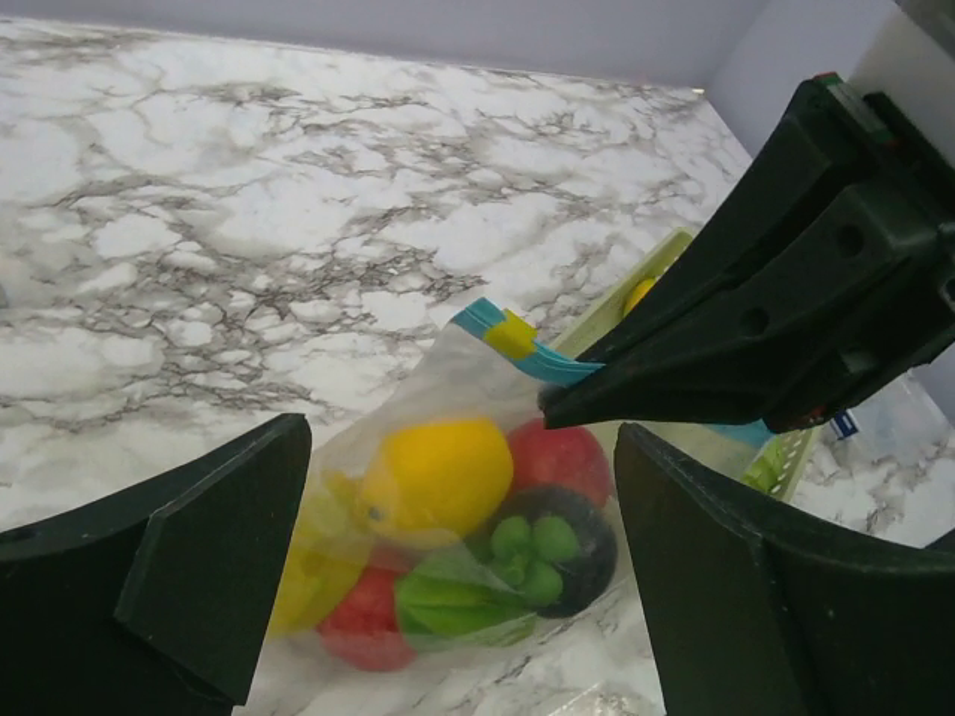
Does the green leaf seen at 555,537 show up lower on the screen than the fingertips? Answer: Yes.
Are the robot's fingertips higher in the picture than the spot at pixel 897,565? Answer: Yes.
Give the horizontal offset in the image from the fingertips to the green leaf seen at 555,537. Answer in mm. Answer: 41 mm to the right.
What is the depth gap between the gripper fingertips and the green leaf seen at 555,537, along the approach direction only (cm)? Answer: Approx. 3.1 cm.
